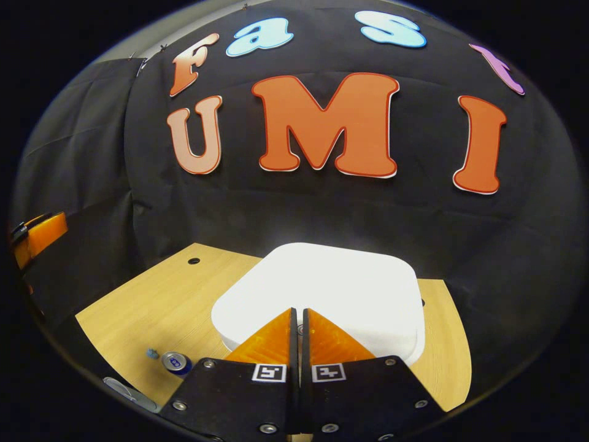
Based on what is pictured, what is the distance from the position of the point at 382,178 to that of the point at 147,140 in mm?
884

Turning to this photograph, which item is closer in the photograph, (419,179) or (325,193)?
(419,179)

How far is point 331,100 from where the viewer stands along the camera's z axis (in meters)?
0.353

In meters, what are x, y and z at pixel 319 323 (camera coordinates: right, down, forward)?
(0.017, 0.080, 0.119)

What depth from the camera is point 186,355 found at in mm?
294

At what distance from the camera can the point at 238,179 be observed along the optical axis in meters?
0.576

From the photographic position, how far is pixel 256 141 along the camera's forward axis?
19.01 inches

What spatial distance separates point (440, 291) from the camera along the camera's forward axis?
0.484 meters

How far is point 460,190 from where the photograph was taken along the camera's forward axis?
0.351 meters

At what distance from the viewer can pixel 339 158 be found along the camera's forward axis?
428mm

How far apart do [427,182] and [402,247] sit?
223mm

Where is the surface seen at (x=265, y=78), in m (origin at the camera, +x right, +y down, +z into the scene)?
(-0.074, -0.413, 0.371)

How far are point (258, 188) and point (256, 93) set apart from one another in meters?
0.315

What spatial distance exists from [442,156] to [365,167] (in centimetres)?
19.5

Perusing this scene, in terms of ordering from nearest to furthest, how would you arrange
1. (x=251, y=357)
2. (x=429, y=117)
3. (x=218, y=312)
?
(x=251, y=357) → (x=218, y=312) → (x=429, y=117)

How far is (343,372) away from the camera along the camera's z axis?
5.8 centimetres

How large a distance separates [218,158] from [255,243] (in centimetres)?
36.3

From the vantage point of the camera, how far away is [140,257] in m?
0.711

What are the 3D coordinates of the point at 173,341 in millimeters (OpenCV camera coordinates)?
(-309, 341, 331)

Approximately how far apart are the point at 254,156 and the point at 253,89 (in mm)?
221

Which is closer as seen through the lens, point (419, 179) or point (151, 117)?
point (419, 179)

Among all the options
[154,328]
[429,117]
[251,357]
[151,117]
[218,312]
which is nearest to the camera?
[251,357]

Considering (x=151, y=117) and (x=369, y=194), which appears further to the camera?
(x=151, y=117)
